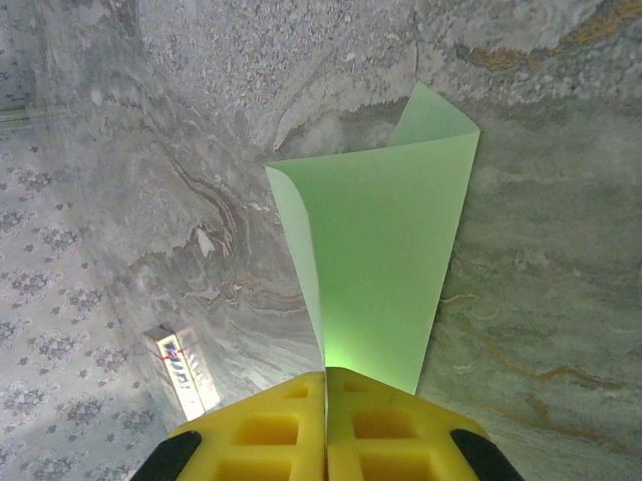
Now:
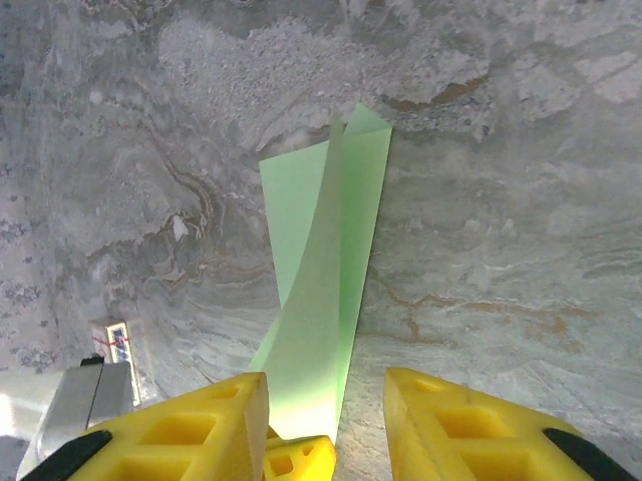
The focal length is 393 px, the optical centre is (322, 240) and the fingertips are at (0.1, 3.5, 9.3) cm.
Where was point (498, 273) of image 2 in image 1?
out of view
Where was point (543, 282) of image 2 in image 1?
out of view
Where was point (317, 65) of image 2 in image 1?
[339, 13]
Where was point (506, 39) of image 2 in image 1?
out of view
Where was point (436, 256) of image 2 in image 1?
[579, 311]
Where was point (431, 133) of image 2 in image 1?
[562, 105]
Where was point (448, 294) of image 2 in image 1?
[605, 371]
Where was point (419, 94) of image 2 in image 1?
[533, 34]
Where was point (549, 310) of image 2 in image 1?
out of view
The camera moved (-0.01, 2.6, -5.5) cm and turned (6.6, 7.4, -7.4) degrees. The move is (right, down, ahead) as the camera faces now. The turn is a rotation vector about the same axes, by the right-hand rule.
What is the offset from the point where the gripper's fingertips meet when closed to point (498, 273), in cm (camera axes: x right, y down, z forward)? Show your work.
Same point in image 1: out of view, so can't triangulate
Depth: about 12.8 cm
Right of the camera = (x - centre x) * depth / focal length = (498 - 322) * 12.8 / 393 = 5.7 cm
Down from the camera = (y - centre y) * depth / focal length = (273 - 240) * 12.8 / 393 = 1.1 cm
From the fingertips = (right, down, depth) - fingertips = (5.7, 1.1, 12.8) - (0.1, 3.5, 9.3) = (5.6, -2.4, 3.5) cm
If I closed now, would that point be between the fingertips? no
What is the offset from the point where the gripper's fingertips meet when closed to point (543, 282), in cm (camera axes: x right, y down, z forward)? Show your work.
Same point in image 1: out of view, so can't triangulate
Depth: about 11.9 cm
Right of the camera = (x - centre x) * depth / focal length = (543 - 322) * 11.9 / 393 = 6.7 cm
Down from the camera = (y - centre y) * depth / focal length = (282 - 240) * 11.9 / 393 = 1.3 cm
From the fingertips = (right, down, depth) - fingertips = (6.7, 1.3, 11.9) - (0.1, 3.5, 9.3) = (6.6, -2.2, 2.6) cm
If I closed now, would that point be between the fingertips? no
